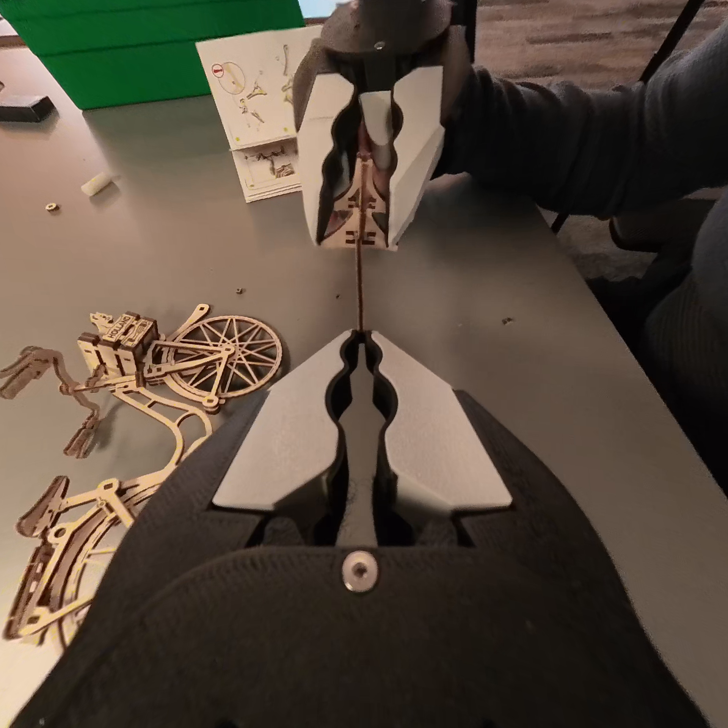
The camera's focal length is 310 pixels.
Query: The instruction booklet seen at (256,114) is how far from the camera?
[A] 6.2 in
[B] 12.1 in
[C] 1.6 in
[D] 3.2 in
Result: [B] 12.1 in
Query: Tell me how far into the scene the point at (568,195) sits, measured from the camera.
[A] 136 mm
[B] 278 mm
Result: [B] 278 mm
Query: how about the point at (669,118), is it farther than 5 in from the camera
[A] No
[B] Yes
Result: [B] Yes
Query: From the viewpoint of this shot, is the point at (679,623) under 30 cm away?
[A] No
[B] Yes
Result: [B] Yes
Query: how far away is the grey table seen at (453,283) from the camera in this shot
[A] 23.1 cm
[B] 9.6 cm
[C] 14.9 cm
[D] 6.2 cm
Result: [A] 23.1 cm
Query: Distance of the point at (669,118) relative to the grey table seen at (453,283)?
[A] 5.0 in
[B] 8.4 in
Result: [B] 8.4 in
